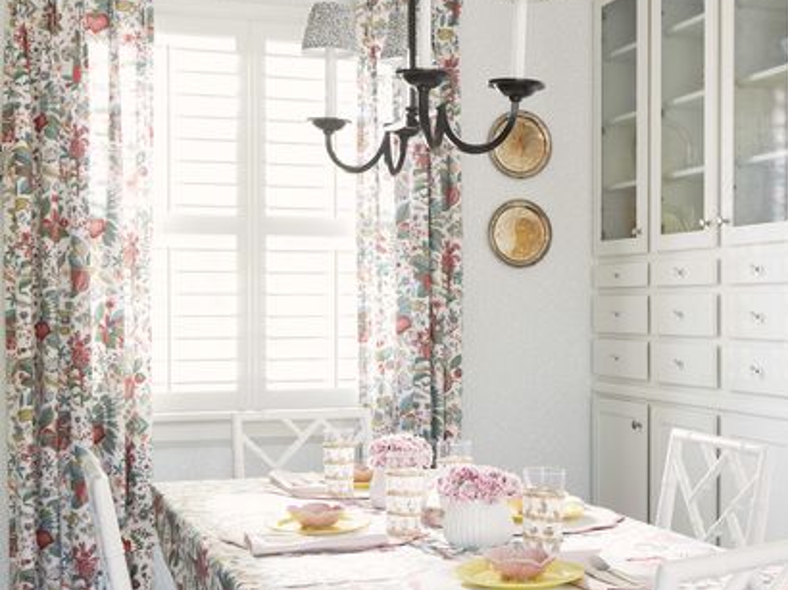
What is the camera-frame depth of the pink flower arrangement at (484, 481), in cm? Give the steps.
Opposite edges: (437, 481), (520, 486)
Actual size across the view ≈ 16.4 cm
Size in the image = √((520 - 437)² + (486 - 481)²) = 83 px
Focal length ≈ 1260 px
Depth = focal length × actual size / size in the image = 1260 × 16.4 / 83 = 249.0 cm
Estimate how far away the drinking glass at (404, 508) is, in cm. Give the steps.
Opposite edges: (408, 467), (406, 540)
Actual size across the view ≈ 15.3 cm
Size in the image = √((408 - 406)² + (540 - 467)²) = 73 px
Depth = focal length × actual size / size in the image = 1260 × 15.3 / 73 = 264.1 cm
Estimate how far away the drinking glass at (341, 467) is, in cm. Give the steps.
Opposite edges: (339, 435), (339, 498)
Actual size across the view ≈ 15.5 cm
Size in the image = 498 - 435 = 63 px
Depth = focal length × actual size / size in the image = 1260 × 15.5 / 63 = 310.0 cm
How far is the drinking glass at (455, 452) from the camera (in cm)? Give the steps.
Opposite edges: (437, 452), (473, 452)
Actual size across the view ≈ 8.5 cm
Size in the image = 473 - 437 = 36 px
Depth = focal length × actual size / size in the image = 1260 × 8.5 / 36 = 297.5 cm
